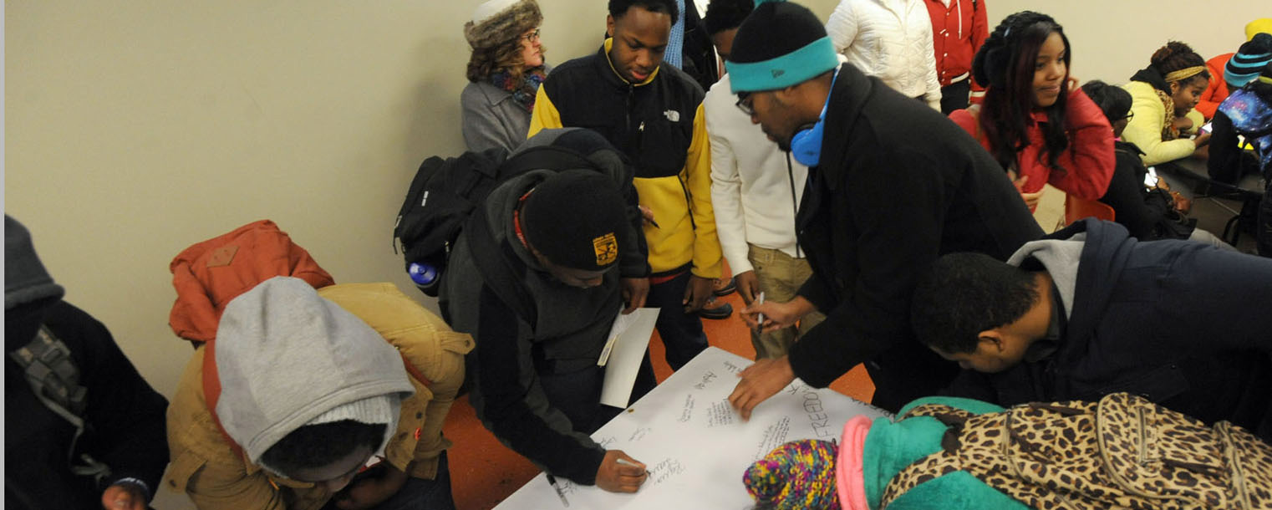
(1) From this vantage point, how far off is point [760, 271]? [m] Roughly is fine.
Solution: 2.1 meters
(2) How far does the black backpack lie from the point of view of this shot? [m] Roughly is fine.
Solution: 1.6 meters
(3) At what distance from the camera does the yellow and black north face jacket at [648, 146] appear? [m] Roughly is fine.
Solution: 2.1 meters
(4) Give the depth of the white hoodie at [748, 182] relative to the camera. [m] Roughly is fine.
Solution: 1.9 meters
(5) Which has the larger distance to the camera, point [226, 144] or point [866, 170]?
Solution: Point [226, 144]
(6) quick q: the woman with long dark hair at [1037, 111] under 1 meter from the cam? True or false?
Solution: False
